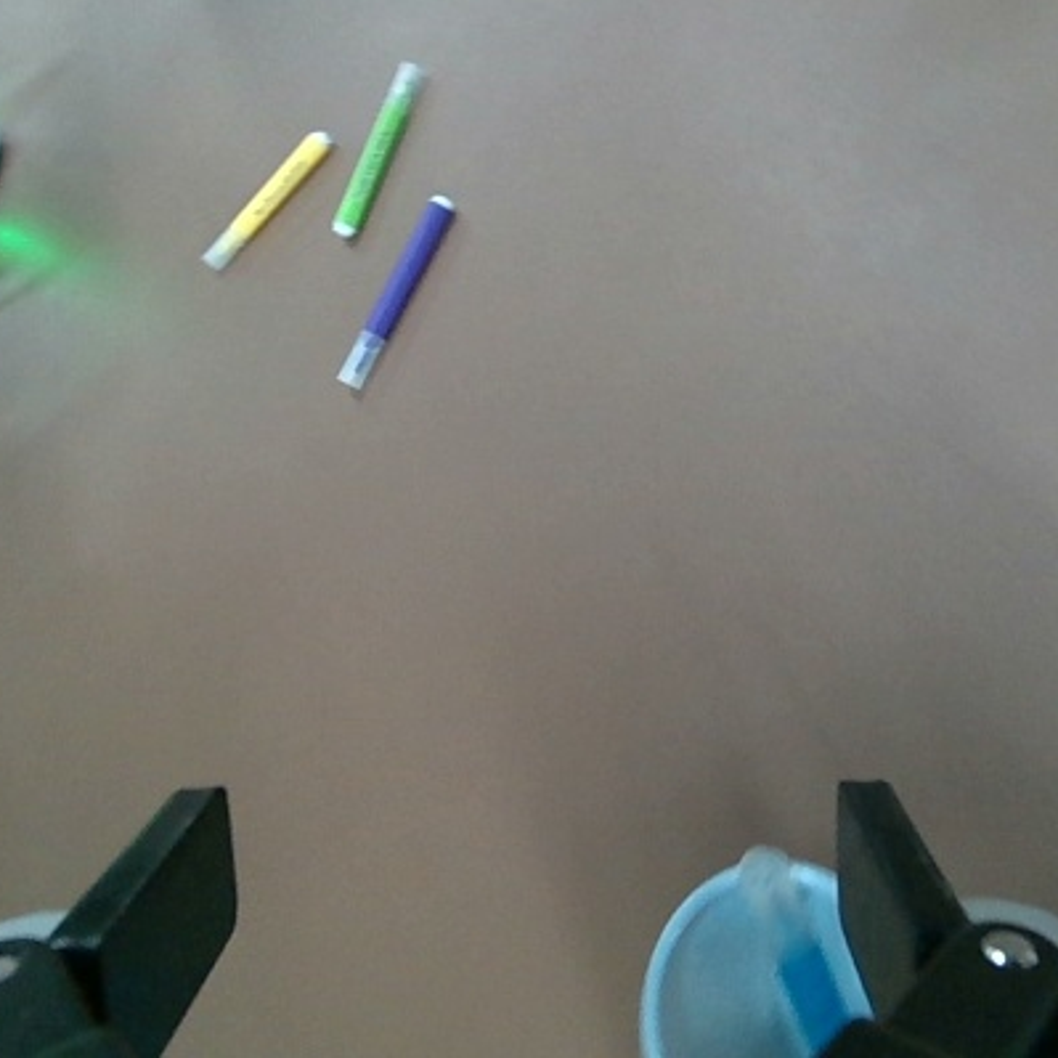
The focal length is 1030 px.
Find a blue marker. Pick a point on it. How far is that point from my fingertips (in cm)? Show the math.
Where the fingertips would meet: at (535, 799), depth ~ 16.4 cm
Blue marker: at (433, 224), depth ~ 64.2 cm
Forward = object depth - fingertip depth = 64.2 - 16.4 = 47.8 cm
Right of the fingertips ~ -9.5 cm
Down from the fingertips ~ -18.6 cm
Total distance = sqrt(forward**2 + right**2 + down**2) = sqrt(47.8**2 + (-9.5)**2 + (-18.6)**2) = 52.2 cm
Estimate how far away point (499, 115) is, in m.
0.66
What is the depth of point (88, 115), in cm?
101.5
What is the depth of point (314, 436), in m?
0.65
